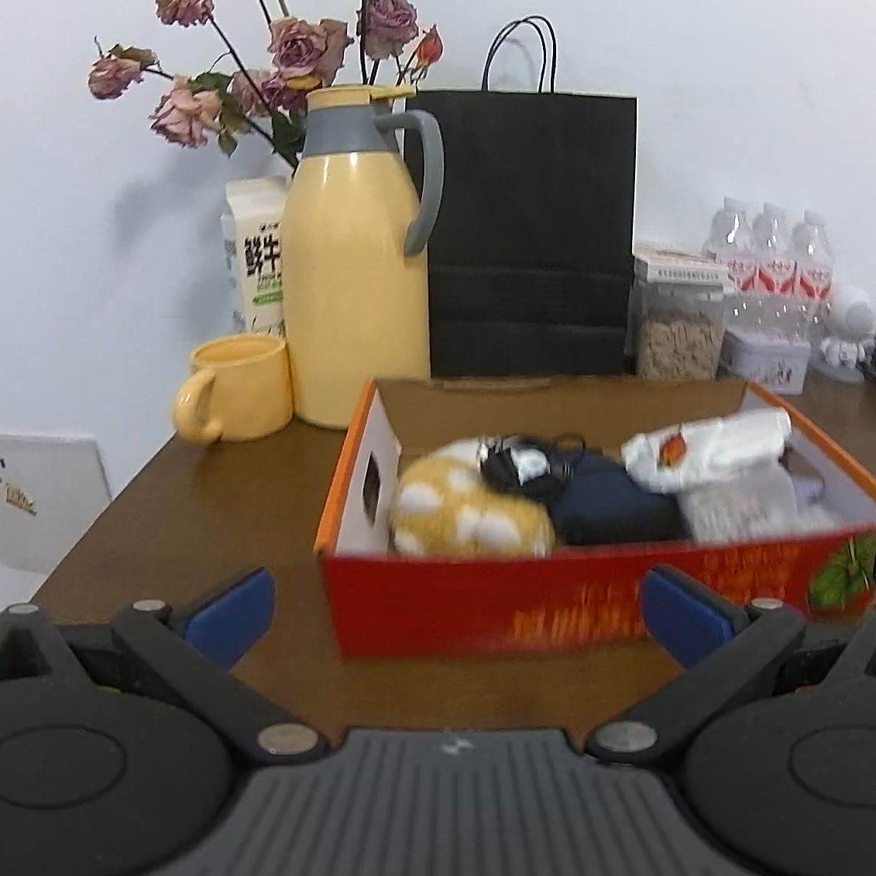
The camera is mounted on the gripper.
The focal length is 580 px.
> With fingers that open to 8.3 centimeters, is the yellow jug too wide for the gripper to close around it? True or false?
True
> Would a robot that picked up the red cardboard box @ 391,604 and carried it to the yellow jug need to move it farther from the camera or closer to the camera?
Farther
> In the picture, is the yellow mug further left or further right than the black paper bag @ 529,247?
Left
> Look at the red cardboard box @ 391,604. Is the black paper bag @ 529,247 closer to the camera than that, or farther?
Farther
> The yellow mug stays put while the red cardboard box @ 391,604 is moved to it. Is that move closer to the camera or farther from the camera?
Farther
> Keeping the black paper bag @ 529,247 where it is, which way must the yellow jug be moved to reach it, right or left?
Right
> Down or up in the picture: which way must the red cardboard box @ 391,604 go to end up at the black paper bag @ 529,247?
Up
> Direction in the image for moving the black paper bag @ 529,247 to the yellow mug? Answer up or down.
Down
